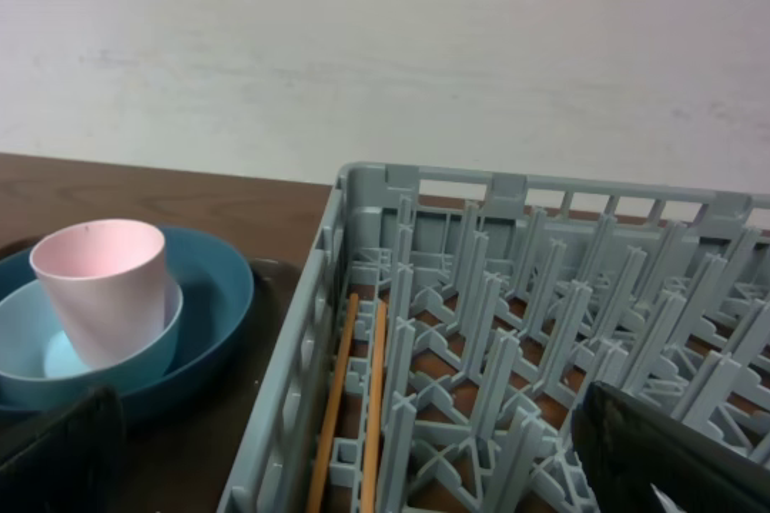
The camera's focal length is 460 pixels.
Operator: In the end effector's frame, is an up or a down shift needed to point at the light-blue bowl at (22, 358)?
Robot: down
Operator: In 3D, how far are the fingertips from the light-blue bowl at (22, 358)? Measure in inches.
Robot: 11.5 in
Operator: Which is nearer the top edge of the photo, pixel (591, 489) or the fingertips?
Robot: the fingertips
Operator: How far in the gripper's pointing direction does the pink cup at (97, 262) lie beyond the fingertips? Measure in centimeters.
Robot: 21.0 cm
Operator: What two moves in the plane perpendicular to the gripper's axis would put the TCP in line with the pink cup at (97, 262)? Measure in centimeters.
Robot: left by 16.8 cm, then down by 6.4 cm
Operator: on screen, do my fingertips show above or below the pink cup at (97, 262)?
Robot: below
